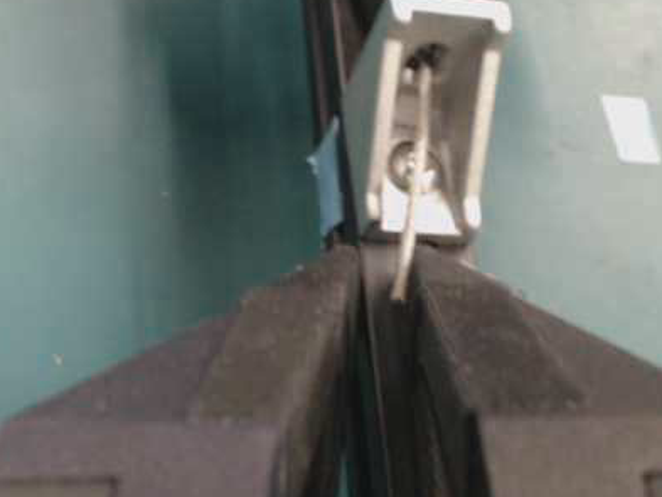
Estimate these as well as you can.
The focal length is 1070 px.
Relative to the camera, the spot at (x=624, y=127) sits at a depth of 24.4 cm.
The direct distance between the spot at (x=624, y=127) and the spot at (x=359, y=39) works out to 8.6 cm.
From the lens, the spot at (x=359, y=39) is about 18.4 cm away.
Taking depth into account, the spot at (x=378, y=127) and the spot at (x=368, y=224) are 1.5 cm apart.
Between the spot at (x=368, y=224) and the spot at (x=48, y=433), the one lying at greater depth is the spot at (x=368, y=224).
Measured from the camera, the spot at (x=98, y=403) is 7.8 cm away.
